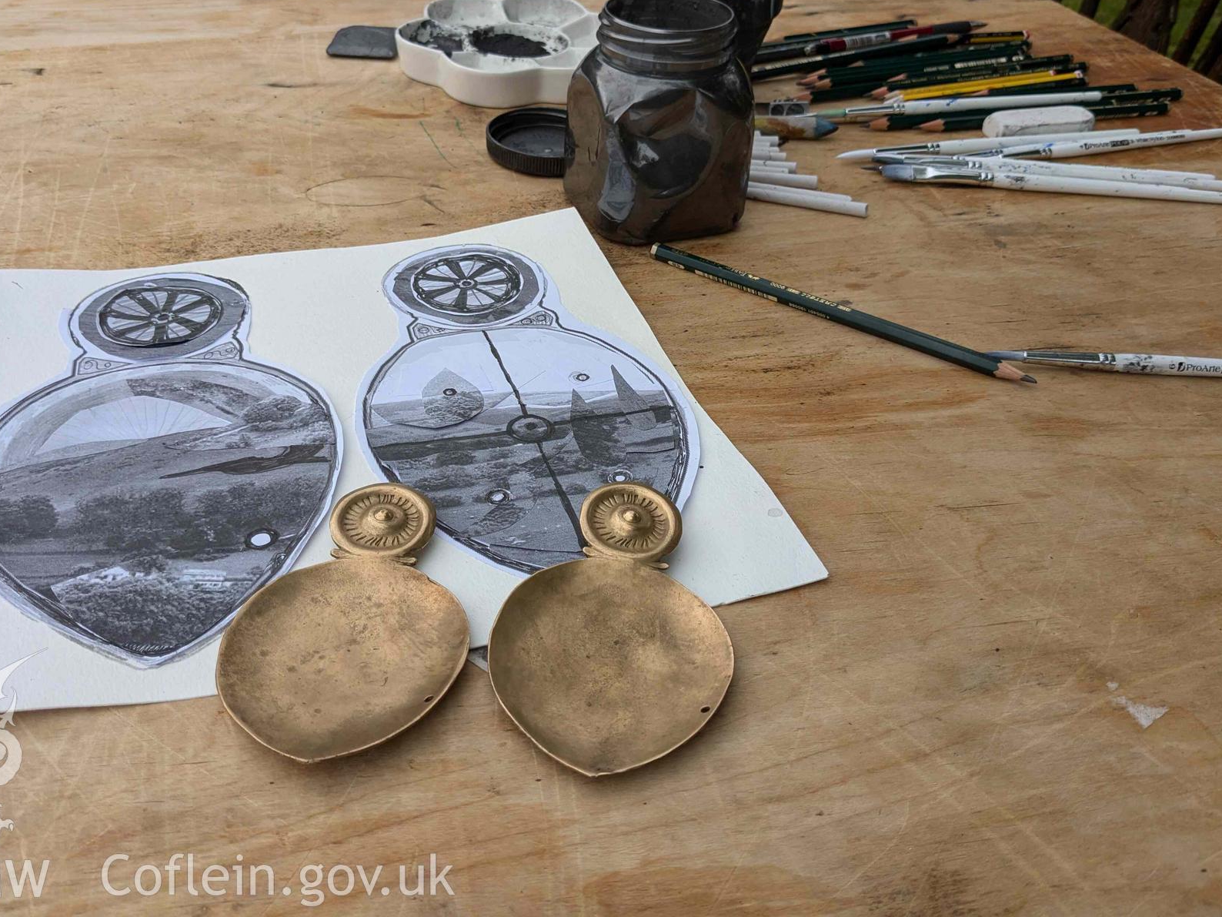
Query: I need the actual distance from the paper with pencil drawing at (279, 440) to the yellow pencil at (985, 81), not the on-screen one.
Result: Estimated: 515 millimeters.
Query: What is the distance between the camera and the pencil with sharpened tip at (840, 314)?
Result: Estimated at 717 millimeters.
Query: From the camera, how far is the paper with pencil drawing at (279, 440)?
Result: It's about 631 millimeters away.
Query: How far back from the lens is the white ceramic paint palette at (498, 48)?
Result: I'd estimate 940 millimeters.
Query: How far off is the bronze spoon at (612, 642) from the pencil with sharpened tip at (840, 314)?
Result: It comes to 238 millimeters.
Query: Give me the range from the camera to the bronze spoon at (612, 642).
Result: 552 millimeters.
Query: Checking: how far is the spot at pixel (101, 377) from the glass jar at (659, 122)?
Result: Somewhere around 288 millimeters.
Query: how far the spot at pixel (787, 399) from the white ceramic paint palette at (498, 48)
Result: Somewhere around 372 millimeters.
